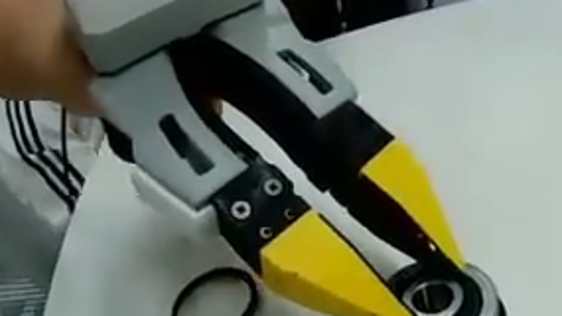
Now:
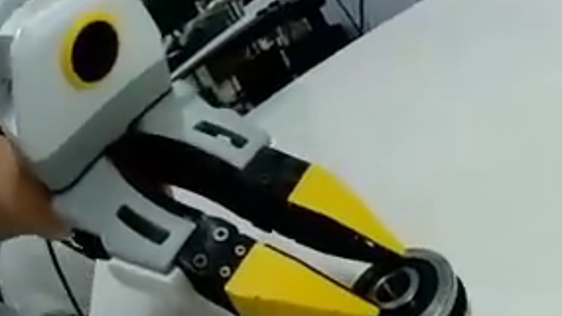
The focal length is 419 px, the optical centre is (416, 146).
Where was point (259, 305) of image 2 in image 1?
[293, 281]
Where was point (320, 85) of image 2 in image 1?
[378, 45]
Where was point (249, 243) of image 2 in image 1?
[301, 208]
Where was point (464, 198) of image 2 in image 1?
[514, 217]
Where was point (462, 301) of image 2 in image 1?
out of view
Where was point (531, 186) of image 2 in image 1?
out of view
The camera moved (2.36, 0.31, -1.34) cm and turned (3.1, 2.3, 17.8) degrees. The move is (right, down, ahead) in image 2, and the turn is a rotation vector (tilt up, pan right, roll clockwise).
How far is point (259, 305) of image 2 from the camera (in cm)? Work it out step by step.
Match in image 1: (293, 281)
Lens distortion: too large to triangulate
Estimated depth ≈ 11.9 cm
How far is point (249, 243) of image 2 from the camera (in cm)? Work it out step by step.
Match in image 1: (301, 208)
Lens distortion: too large to triangulate
Estimated depth ≈ 12.7 cm
